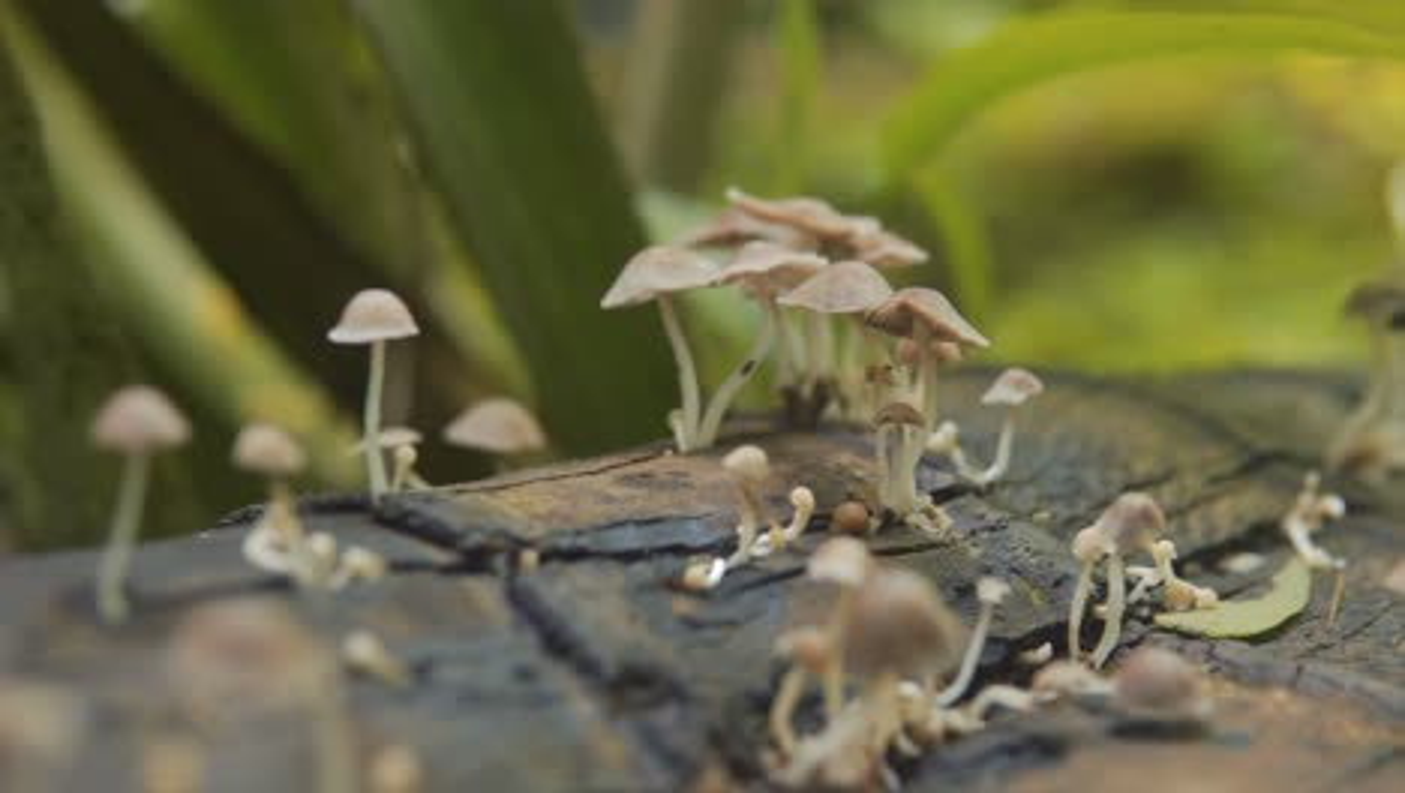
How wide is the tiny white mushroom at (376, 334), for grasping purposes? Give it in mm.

About 11 mm.

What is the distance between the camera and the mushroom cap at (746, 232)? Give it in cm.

About 32.1 cm.

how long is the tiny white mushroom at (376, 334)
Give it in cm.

About 2.5 cm.

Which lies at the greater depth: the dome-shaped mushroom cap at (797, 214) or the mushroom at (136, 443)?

The dome-shaped mushroom cap.

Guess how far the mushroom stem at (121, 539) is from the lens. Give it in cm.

About 23.4 cm.

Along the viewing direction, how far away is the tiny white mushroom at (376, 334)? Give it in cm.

About 27.1 cm.

